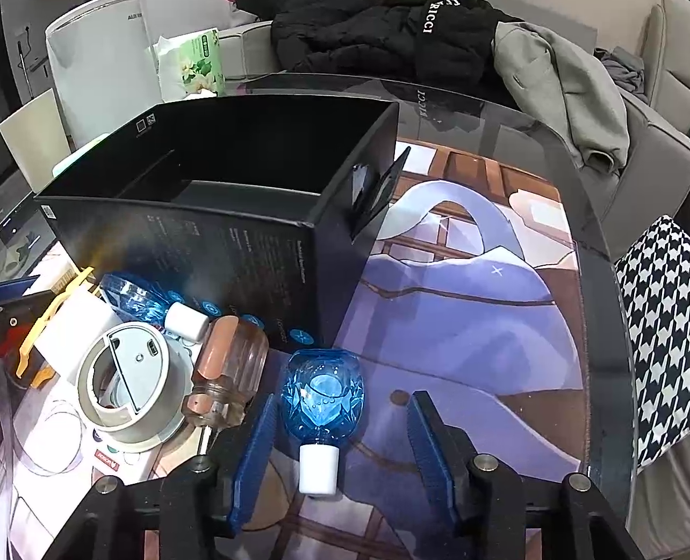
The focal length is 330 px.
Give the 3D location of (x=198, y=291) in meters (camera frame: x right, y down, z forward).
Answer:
(-0.062, 0.004, 0.129)

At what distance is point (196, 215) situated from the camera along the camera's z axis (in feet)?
0.309

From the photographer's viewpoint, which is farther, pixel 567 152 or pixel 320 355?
pixel 567 152

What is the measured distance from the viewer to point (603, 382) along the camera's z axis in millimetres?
130

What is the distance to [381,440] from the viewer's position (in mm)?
116

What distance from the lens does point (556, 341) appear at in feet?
0.476

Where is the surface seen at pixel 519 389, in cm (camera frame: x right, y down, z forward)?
(7.9, 4.7, 12.8)

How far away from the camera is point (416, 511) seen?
0.315ft

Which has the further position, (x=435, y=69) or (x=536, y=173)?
(x=435, y=69)

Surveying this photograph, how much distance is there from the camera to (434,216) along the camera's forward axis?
0.209m

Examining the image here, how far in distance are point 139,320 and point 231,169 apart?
13.9 cm

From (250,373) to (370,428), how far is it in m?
0.051

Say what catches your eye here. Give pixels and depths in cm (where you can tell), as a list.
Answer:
- clear jar [227, 372]
- blue bottle [323, 394]: 11.2 cm
- black box [230, 248]: 10.1 cm

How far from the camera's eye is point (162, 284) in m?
0.136

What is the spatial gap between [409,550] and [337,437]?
51 mm

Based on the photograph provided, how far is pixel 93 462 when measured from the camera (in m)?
0.095

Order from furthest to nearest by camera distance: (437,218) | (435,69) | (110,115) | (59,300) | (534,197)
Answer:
(435,69)
(110,115)
(534,197)
(437,218)
(59,300)

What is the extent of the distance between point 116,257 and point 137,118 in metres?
0.117
